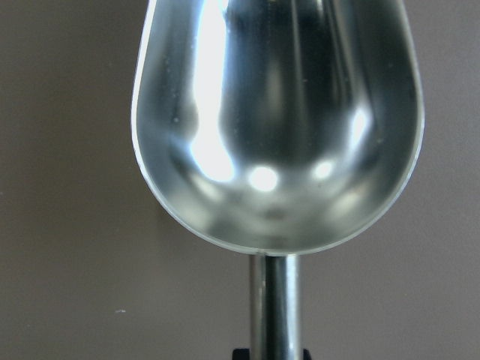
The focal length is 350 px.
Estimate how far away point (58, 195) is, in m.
0.182
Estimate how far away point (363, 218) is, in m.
0.139
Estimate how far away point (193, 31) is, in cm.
13.4
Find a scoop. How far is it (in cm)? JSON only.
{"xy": [277, 110], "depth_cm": 13.8}
